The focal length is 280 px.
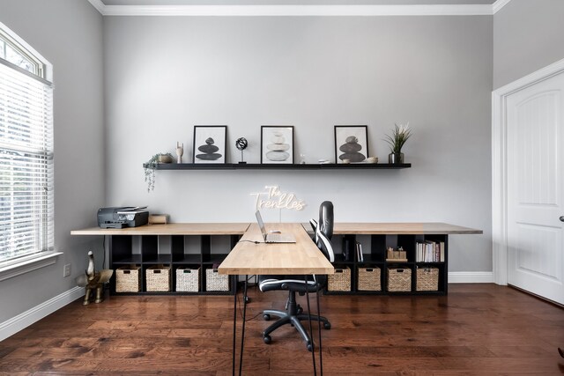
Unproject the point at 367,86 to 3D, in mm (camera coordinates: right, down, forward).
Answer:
(1051, -1252, 3426)

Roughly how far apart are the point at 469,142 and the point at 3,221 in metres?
4.77

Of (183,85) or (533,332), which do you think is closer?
(533,332)

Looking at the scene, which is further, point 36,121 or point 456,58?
point 456,58

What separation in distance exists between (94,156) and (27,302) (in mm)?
1598

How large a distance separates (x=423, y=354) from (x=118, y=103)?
400 cm

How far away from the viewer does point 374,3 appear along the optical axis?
334cm

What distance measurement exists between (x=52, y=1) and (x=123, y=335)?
3.13 meters

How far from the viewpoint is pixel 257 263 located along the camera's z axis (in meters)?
1.48

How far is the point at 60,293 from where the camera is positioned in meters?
2.74

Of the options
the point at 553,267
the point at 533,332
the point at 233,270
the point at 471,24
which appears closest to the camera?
the point at 233,270

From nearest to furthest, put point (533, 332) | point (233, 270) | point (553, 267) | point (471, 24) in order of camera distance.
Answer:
point (233, 270) < point (533, 332) < point (553, 267) < point (471, 24)

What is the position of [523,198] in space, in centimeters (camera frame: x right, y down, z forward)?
(269, 12, 310)

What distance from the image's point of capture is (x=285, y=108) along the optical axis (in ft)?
11.2

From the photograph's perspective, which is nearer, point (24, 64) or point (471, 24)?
point (24, 64)

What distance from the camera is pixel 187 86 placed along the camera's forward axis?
3426mm

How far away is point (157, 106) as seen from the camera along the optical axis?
3.42 metres

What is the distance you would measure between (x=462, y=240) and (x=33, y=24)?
16.4ft

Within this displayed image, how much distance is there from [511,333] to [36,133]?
442 cm

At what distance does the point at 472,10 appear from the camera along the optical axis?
11.1 feet

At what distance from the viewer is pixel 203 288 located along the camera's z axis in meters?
3.08

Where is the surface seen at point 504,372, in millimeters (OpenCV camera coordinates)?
(1407, 1170, 1753)

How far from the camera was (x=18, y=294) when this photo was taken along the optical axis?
90.0 inches
